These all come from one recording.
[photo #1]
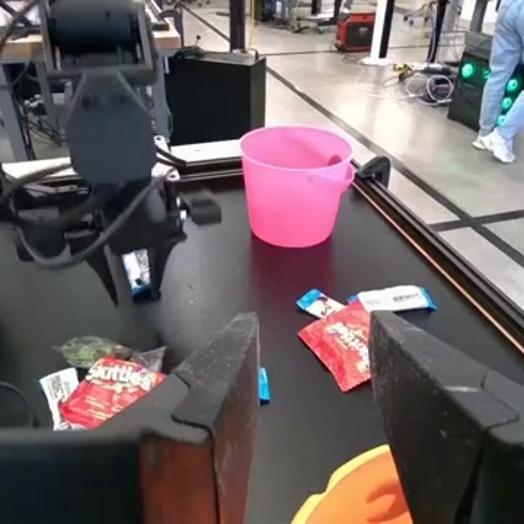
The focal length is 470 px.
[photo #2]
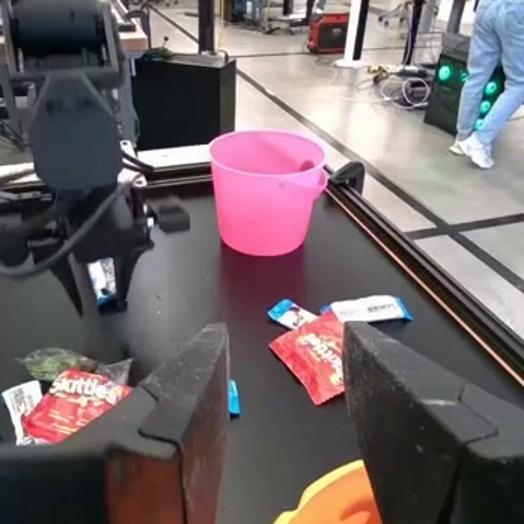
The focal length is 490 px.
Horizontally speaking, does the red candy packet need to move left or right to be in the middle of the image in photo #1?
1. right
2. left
1.
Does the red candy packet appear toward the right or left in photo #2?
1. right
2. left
2.
